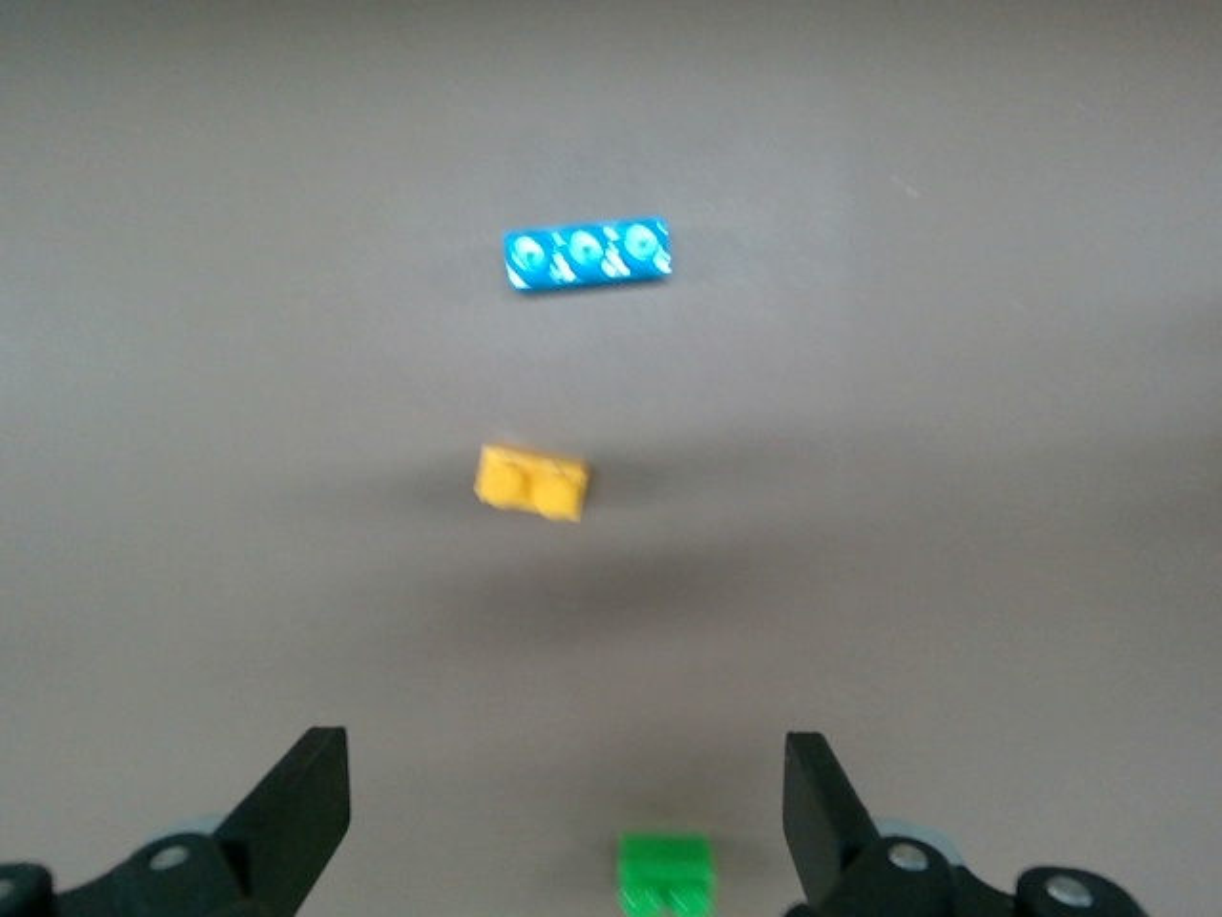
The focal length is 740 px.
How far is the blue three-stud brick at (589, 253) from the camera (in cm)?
42.0
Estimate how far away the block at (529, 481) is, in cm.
44.1
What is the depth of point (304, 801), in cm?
12.9
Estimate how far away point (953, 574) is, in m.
0.498
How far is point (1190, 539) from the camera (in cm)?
49.5
